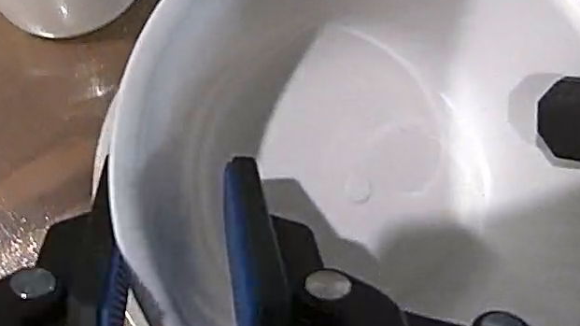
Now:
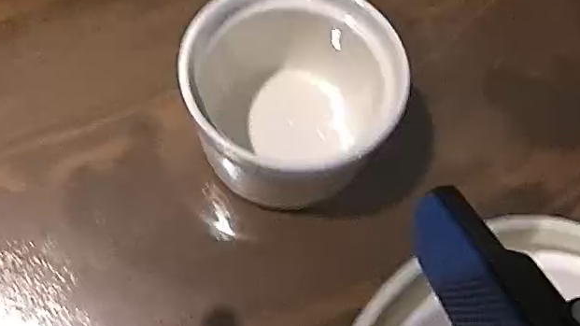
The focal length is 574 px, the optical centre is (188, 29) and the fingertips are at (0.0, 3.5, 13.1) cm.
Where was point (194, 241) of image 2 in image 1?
out of view
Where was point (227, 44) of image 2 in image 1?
out of view
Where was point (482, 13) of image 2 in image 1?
out of view
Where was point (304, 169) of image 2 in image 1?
out of view
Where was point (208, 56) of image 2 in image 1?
out of view
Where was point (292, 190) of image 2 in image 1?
[78, 8]
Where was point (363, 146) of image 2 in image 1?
out of view
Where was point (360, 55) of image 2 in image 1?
out of view
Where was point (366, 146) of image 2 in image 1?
out of view
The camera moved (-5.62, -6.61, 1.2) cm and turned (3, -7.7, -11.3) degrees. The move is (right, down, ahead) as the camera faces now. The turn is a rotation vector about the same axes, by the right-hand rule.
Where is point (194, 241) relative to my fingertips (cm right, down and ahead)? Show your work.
Same point in image 1: out of view, so can't triangulate
Depth ≈ 23.0 cm
Right of the camera ≈ 0.3 cm
Down from the camera ≈ 8.9 cm
From the fingertips = (right, down, depth) - fingertips = (0.3, 8.9, 23.0) - (0.0, 3.5, 13.1) = (0.3, 5.4, 9.9) cm
Is that point where the fingertips would close? no
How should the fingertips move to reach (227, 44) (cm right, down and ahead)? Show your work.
Same point in image 1: out of view, so can't triangulate
Depth ≈ 23.3 cm
Right of the camera = (x - centre x) × depth / focal length = (227 - 188) × 23.3 / 574 = 1.6 cm
Down from the camera = (y - centre y) × depth / focal length = (44 - 29) × 23.3 / 574 = 0.6 cm
From the fingertips = (right, down, depth) - fingertips = (1.6, 0.6, 23.3) - (0.0, 3.5, 13.1) = (1.6, -2.9, 10.2) cm
Is that point where the fingertips would close? no
